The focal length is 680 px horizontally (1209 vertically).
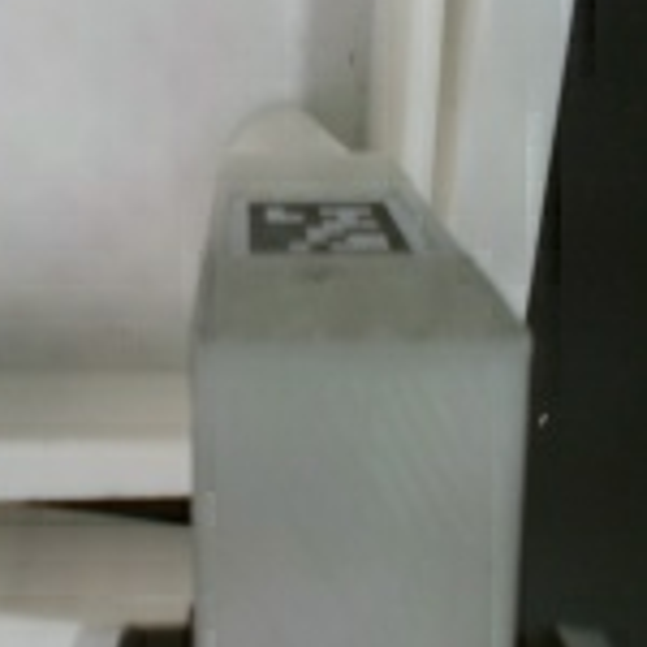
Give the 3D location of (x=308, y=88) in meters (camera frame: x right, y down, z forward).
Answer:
(-0.003, -0.030, 0.153)

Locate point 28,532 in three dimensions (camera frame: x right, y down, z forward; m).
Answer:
(-0.061, 0.024, 0.138)

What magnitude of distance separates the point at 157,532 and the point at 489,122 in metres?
0.09

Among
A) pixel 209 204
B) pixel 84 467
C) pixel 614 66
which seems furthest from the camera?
pixel 614 66

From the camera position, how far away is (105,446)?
13.2 cm

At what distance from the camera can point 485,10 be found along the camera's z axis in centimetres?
13.3

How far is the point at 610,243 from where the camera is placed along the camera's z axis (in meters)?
0.18

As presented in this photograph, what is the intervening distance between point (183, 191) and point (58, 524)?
0.156ft

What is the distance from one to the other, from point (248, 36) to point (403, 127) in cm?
3.6

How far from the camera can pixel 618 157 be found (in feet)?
0.58

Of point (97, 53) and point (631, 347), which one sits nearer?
point (97, 53)

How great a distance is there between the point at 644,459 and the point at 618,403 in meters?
0.01

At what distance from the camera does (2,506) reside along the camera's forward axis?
138 mm

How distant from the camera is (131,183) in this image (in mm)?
146

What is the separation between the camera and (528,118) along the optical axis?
13.9 cm

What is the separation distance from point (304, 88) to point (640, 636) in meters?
0.14

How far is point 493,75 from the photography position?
13.6cm

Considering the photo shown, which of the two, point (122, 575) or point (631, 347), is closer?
point (122, 575)

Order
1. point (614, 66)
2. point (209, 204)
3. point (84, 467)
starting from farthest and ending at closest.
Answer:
point (614, 66)
point (209, 204)
point (84, 467)

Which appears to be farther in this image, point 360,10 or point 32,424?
point 360,10

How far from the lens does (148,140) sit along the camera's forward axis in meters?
0.14

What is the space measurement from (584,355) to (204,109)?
106 mm

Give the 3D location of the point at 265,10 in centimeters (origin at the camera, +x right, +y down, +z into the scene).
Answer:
(-1.3, -3.8, 14.8)
